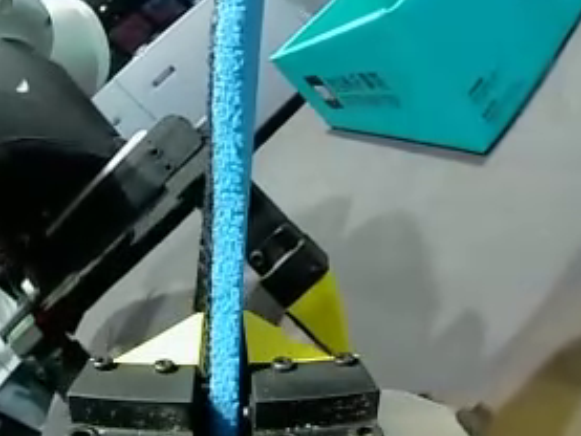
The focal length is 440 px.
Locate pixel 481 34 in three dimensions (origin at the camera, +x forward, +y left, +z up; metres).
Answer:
(0.308, -0.156, 0.137)

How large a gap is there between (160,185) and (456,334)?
187 mm

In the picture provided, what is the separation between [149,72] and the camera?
234.9cm

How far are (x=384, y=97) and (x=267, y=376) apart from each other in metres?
0.367

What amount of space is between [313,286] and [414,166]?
0.291m

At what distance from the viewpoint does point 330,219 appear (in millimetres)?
465

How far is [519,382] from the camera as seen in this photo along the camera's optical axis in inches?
7.34

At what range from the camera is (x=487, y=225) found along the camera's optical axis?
28.4 centimetres

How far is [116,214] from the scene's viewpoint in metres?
0.148

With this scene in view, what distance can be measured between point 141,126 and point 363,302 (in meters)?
2.351

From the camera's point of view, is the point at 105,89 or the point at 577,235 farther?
the point at 105,89

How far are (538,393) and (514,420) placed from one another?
0.053 feet

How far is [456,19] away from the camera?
29.8 cm

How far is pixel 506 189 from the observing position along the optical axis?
11.51 inches

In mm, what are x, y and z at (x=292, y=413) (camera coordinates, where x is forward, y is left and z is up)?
(78, -1, -37)

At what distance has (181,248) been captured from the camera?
30.22 inches

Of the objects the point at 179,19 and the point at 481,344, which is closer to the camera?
the point at 481,344

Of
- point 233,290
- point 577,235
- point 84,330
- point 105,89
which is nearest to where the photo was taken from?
point 233,290

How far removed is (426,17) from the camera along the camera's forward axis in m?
0.290

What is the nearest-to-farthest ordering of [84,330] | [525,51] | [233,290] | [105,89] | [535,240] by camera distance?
1. [233,290]
2. [535,240]
3. [525,51]
4. [84,330]
5. [105,89]

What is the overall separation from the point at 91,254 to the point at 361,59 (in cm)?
30.6

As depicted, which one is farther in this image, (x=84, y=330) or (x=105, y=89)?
(x=105, y=89)

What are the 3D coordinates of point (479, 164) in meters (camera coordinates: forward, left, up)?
(0.337, -0.154, 0.039)
